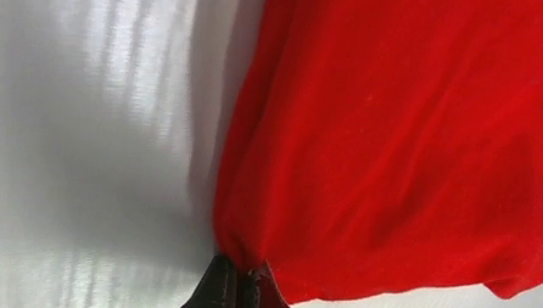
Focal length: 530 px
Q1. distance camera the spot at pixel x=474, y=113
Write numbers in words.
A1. Sixteen centimetres

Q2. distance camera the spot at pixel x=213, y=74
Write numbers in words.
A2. Eleven centimetres

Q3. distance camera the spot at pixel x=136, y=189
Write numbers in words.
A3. Twelve centimetres

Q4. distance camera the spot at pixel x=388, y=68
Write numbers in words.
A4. Thirteen centimetres

